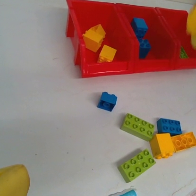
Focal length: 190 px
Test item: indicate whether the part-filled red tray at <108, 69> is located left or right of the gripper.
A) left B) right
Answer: A) left
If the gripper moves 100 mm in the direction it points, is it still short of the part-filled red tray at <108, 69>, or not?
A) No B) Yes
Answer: B) Yes
